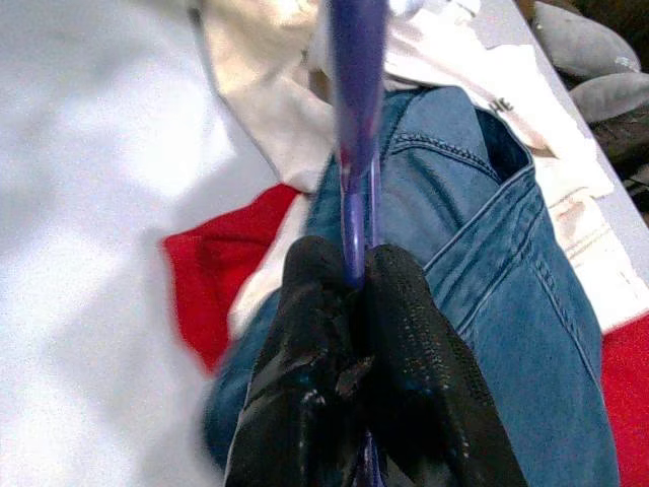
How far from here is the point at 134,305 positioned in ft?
0.735

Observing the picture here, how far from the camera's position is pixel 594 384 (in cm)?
24.3

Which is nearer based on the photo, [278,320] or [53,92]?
[278,320]

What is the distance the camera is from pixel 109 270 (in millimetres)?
227

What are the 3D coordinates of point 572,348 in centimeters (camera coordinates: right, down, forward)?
(14.2, 6.2, 23.7)

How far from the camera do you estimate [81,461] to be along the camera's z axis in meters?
0.186

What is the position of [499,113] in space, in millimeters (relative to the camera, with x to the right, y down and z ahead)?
(131, -96, 311)

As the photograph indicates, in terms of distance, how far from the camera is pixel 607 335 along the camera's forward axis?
1.137 feet

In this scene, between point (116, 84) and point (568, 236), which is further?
point (568, 236)

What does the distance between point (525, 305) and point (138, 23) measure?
34.0 centimetres

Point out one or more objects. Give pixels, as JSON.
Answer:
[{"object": "purple hanger", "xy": [355, 122]}]

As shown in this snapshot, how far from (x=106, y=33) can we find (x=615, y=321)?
1.469 ft

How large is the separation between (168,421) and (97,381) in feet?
0.129

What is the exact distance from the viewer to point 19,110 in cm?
24.6

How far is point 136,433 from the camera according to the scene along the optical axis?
19.9cm

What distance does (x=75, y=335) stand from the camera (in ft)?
0.675

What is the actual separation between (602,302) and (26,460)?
1.274 ft

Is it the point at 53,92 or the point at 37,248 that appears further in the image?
the point at 53,92
